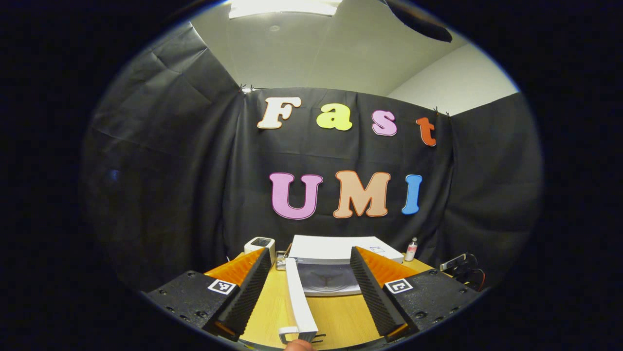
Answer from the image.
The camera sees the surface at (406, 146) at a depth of 0.885 m.
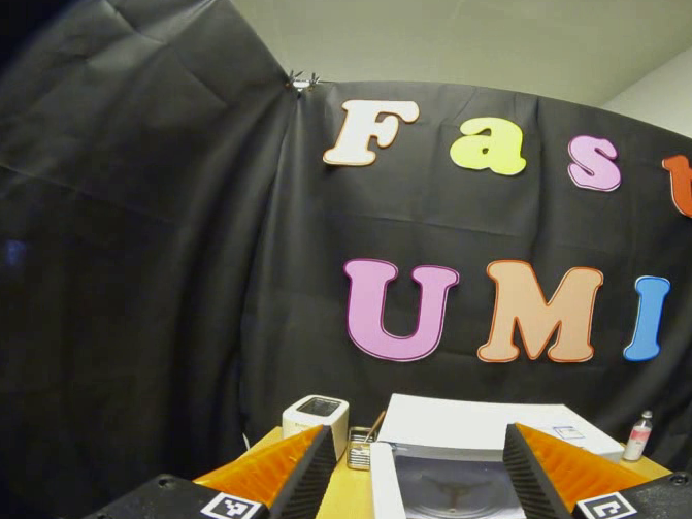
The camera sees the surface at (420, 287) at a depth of 0.832 m.
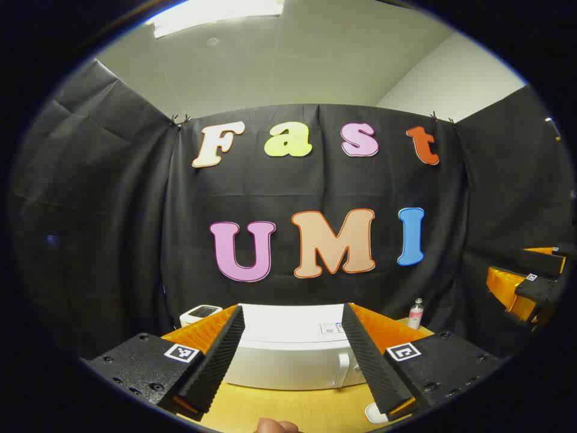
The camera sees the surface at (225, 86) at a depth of 1.190 m.
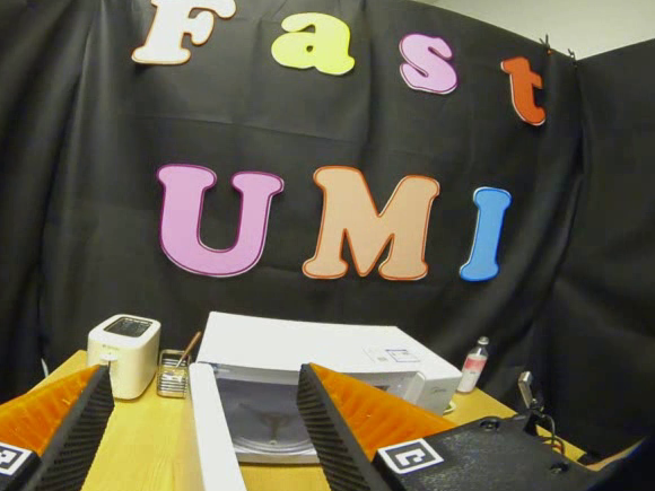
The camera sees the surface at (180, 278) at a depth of 0.806 m.
